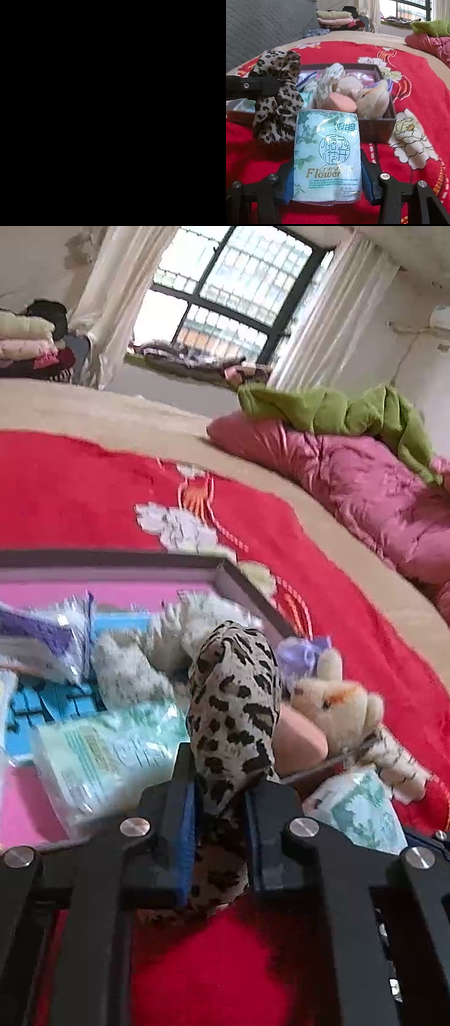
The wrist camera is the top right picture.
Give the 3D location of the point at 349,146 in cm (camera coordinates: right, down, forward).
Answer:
(0.9, 2.7, 9.9)

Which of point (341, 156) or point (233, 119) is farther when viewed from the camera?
point (233, 119)

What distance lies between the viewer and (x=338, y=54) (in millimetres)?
485

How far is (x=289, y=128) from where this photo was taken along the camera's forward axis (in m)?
0.128

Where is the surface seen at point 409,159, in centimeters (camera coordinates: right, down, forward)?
(8.7, 5.6, 13.1)

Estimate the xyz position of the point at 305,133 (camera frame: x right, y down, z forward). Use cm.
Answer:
(-2.6, 1.6, 9.8)

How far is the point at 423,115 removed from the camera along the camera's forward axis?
204 mm

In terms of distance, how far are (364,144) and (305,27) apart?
1.540 meters

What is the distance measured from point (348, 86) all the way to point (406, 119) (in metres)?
0.100

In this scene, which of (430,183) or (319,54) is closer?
(430,183)

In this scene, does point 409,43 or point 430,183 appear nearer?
point 430,183

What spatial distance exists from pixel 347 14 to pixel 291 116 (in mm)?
1970

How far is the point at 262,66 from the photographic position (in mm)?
110

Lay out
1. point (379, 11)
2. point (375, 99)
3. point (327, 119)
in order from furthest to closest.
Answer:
point (379, 11)
point (375, 99)
point (327, 119)

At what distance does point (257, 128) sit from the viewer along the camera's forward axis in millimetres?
118

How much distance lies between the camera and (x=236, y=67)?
559mm

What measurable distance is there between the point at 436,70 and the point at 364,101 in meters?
0.529

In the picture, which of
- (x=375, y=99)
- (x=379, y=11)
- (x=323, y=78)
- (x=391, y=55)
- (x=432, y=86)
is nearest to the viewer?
(x=375, y=99)

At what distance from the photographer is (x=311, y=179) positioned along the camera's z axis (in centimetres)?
8.2

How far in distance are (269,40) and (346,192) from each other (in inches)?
42.74

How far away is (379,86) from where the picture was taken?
17.0 cm

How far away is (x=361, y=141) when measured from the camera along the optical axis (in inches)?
6.35

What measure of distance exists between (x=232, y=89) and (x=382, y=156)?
16.9 cm
